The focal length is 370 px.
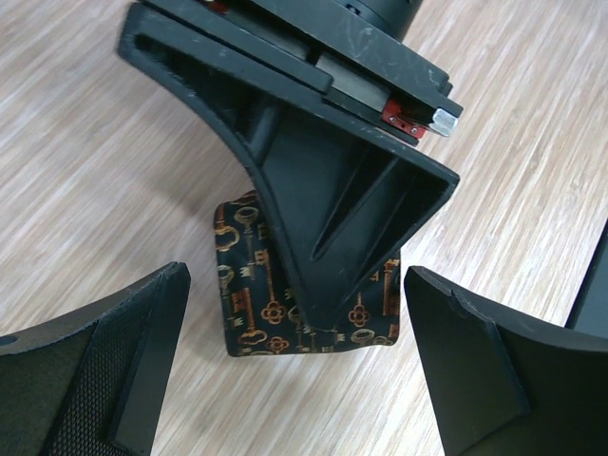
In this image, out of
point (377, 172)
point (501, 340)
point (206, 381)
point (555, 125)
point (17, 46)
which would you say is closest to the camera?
point (501, 340)

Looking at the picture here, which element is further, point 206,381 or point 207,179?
point 207,179

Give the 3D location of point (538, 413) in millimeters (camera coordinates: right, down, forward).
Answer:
(43, 34, 69)

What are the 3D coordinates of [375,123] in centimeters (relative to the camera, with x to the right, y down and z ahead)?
(2.3, -3.4, 12.1)

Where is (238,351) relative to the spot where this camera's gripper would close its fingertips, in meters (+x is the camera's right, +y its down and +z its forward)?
(-0.025, 0.033, 0.009)

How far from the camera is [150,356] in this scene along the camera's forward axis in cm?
11.3

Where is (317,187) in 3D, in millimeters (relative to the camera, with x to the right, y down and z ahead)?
(4, -14, 121)

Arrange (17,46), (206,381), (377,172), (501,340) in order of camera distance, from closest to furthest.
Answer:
(501,340)
(377,172)
(206,381)
(17,46)

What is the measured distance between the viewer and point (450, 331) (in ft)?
0.35

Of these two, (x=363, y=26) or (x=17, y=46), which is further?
(x=17, y=46)

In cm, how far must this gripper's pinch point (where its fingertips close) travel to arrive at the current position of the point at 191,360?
7.7

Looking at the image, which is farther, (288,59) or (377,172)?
(377,172)

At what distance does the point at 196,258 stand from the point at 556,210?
23.1cm

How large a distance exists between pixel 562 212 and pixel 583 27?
6.37 inches

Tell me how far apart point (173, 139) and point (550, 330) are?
193mm

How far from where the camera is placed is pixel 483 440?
8.9 cm

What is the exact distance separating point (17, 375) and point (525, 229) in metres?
0.26

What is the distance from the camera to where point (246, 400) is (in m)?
0.18

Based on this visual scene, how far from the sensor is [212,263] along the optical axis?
0.642ft

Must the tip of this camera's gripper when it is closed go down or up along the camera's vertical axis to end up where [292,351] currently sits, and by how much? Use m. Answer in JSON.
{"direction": "down", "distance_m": 0.034}

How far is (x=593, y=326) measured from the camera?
228 mm

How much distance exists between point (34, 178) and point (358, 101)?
0.17 m

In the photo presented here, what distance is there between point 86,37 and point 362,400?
0.25 metres

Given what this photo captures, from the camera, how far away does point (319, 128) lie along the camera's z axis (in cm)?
11.2

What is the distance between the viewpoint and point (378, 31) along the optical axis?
3.79 inches

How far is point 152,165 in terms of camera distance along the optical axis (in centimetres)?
20.1

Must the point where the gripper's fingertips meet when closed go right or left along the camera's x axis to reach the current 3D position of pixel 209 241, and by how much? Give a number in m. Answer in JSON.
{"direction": "left", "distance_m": 0.047}
